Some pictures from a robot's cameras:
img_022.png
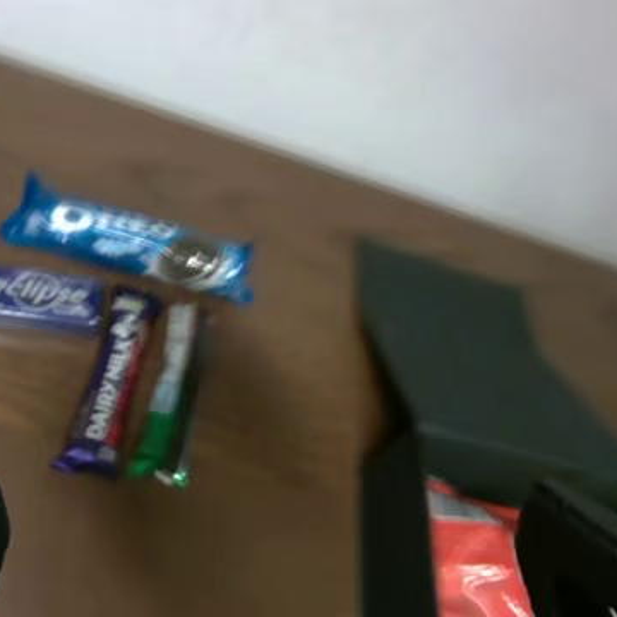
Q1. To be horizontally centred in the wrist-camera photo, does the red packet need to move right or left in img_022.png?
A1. Left.

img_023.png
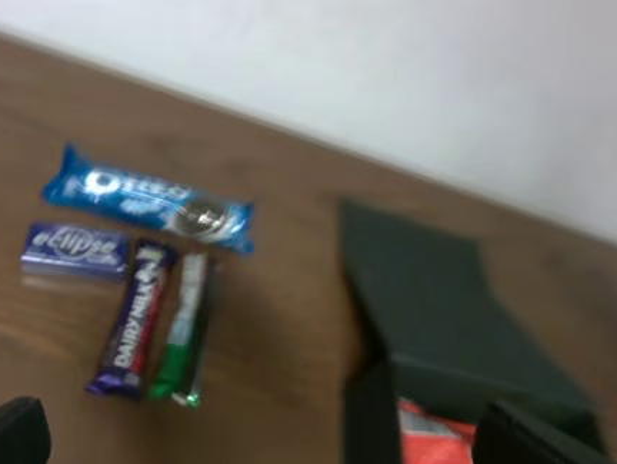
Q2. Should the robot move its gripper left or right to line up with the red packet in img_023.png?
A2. Right.

